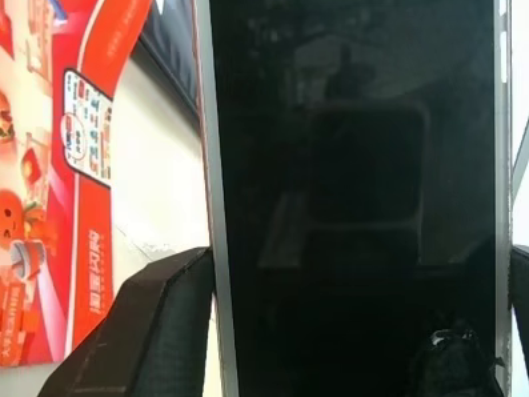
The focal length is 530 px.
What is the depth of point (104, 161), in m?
0.236
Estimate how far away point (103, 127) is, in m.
0.231
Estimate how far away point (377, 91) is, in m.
0.094
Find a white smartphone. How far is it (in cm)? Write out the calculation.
Location: (353, 44)
Edges: (209, 214), (508, 214)
Span in the image = 508 − 209 = 299 px
Actual span ≈ 5.5 cm
Distance = focal length × actual span / span in the image = 530 × 5.5 / 299 = 9.7 cm
